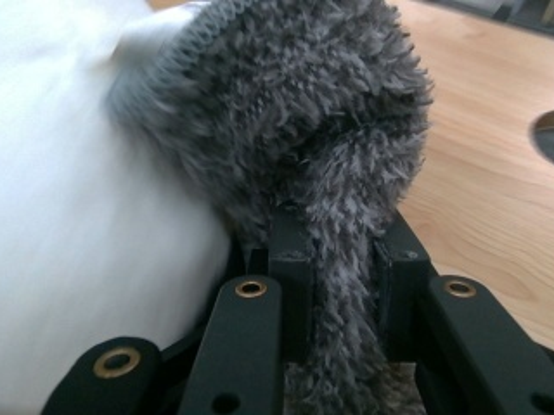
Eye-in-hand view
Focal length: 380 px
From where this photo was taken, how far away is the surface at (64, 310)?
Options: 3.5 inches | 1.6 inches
3.5 inches
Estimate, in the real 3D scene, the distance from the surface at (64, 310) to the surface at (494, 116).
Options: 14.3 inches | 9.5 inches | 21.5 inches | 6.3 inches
9.5 inches
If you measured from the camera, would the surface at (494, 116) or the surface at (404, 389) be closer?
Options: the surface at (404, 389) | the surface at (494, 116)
the surface at (404, 389)
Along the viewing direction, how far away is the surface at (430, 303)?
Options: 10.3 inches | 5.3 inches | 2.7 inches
2.7 inches
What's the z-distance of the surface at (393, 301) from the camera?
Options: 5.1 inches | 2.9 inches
2.9 inches
